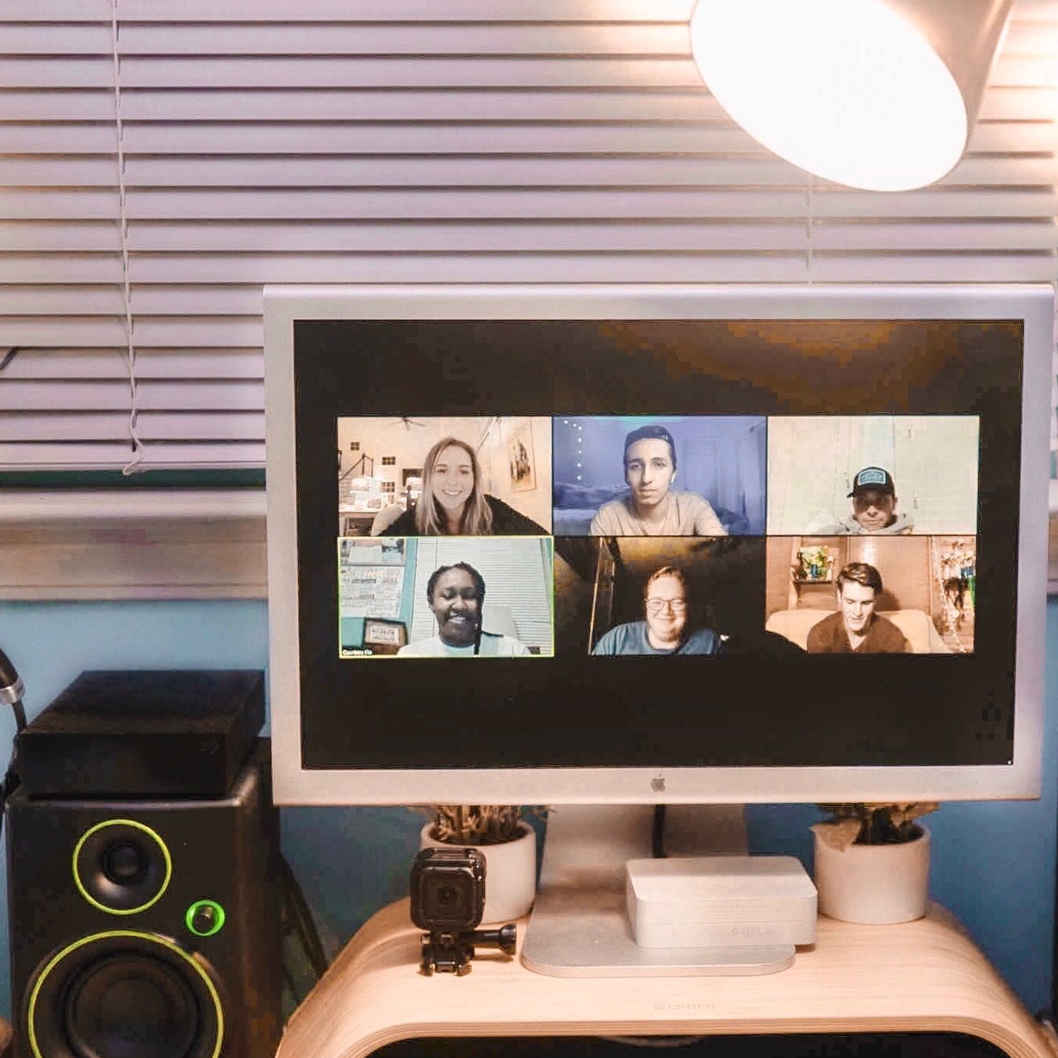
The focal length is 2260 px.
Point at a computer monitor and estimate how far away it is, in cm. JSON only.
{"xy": [655, 541], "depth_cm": 124.4}
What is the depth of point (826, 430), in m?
1.24
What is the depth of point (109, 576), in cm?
140.8
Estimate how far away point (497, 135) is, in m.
1.41
